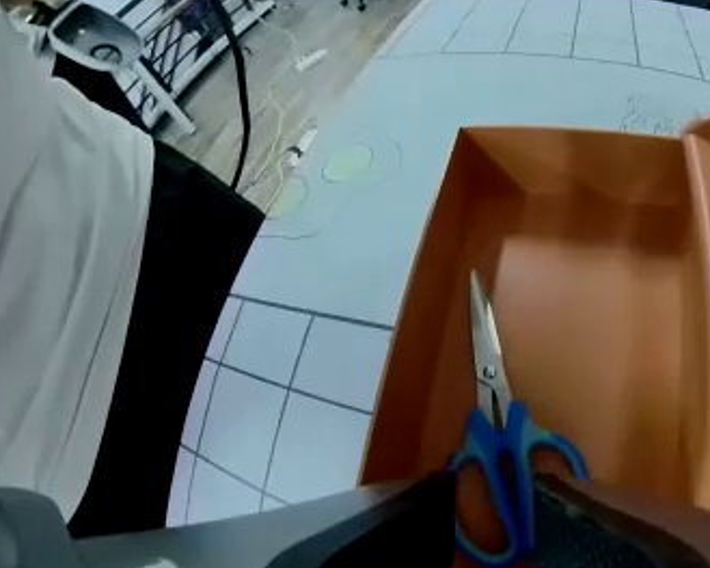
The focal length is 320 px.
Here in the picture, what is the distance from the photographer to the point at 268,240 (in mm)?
279

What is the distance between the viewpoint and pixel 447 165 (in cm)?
15.7

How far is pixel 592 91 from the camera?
0.208 meters

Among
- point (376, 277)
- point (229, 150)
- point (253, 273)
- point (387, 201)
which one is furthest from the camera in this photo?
point (229, 150)

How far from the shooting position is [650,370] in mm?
110

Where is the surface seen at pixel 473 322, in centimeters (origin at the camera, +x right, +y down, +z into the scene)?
(6.2, 2.0, 16.4)

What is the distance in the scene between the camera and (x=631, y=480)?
96mm

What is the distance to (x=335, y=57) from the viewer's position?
1.882 meters

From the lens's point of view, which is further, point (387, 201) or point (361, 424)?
point (387, 201)

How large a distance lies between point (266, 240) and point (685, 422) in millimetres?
306

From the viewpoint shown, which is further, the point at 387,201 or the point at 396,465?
the point at 387,201

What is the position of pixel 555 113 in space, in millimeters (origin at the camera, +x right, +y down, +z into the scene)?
(147, -144, 213)

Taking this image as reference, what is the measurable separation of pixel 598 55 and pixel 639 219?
218 millimetres

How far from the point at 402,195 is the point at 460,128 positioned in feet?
0.257

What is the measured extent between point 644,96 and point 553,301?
22.2cm

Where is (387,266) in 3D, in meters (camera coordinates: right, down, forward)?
(0.020, -0.011, 0.216)

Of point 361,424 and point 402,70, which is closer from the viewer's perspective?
point 361,424

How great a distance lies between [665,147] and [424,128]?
18.9 cm

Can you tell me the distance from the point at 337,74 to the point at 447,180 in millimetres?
1948

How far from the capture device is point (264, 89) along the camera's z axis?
201.0 centimetres

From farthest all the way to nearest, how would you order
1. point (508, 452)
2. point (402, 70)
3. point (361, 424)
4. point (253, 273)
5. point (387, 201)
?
point (402, 70)
point (253, 273)
point (387, 201)
point (361, 424)
point (508, 452)

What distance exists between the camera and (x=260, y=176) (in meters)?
1.532

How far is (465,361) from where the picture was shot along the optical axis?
6.35 inches
